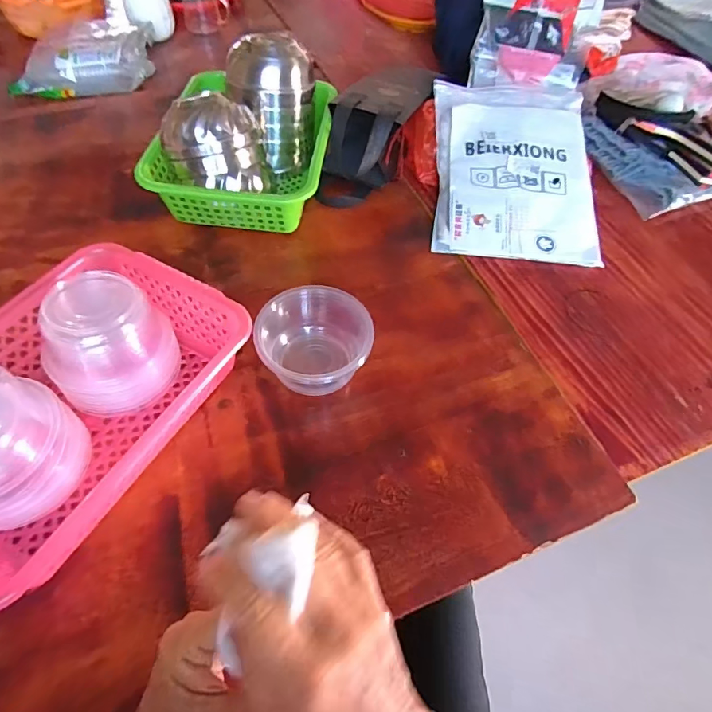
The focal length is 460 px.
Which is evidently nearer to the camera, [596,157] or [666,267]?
[666,267]

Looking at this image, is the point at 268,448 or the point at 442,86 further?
the point at 442,86

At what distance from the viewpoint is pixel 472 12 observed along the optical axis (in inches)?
29.49

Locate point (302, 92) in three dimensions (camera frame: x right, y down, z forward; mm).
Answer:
(-74, -364, 641)

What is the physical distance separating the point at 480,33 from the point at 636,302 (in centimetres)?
49.6

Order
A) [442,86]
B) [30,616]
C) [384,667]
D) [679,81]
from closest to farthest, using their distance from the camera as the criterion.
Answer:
1. [384,667]
2. [30,616]
3. [442,86]
4. [679,81]

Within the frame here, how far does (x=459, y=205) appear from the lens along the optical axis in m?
0.637

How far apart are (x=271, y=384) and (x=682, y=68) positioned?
1025 millimetres

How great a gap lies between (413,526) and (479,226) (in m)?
0.406

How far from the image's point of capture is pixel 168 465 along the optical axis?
43.4cm

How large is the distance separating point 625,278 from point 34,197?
832 millimetres

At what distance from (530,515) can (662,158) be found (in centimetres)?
63.1

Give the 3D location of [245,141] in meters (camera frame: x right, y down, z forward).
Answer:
(-0.139, -0.270, 0.581)

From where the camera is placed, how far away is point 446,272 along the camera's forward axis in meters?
0.592

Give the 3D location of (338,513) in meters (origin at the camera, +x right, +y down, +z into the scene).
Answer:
(-0.016, 0.143, 0.420)

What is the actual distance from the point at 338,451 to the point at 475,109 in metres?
0.554

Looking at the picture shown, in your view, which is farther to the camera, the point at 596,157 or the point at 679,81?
the point at 679,81

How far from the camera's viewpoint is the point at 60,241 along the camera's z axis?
0.614 meters

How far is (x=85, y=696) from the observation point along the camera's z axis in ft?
1.103

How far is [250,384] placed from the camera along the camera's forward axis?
49.0 centimetres

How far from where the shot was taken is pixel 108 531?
1.305 feet

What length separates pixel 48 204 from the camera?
65.8cm

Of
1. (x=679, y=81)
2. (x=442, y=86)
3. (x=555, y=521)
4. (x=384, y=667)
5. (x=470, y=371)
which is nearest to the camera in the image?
(x=384, y=667)
